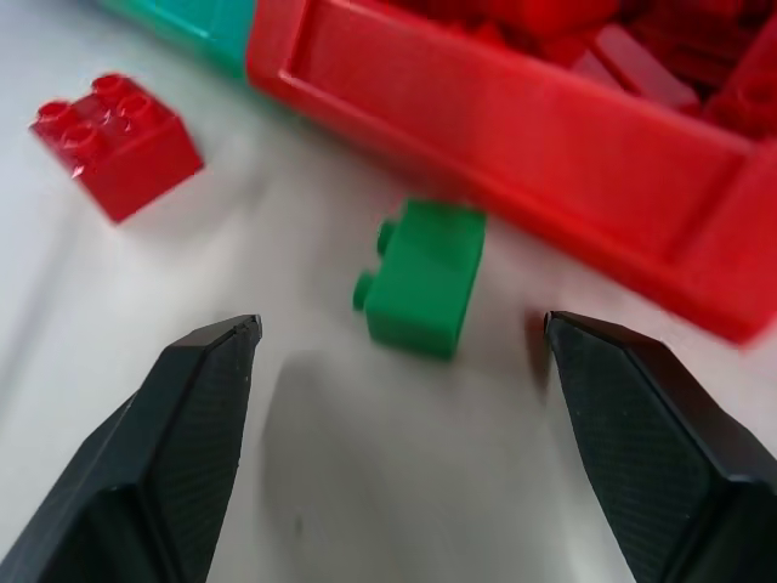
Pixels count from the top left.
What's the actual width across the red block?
Just about 29 millimeters.

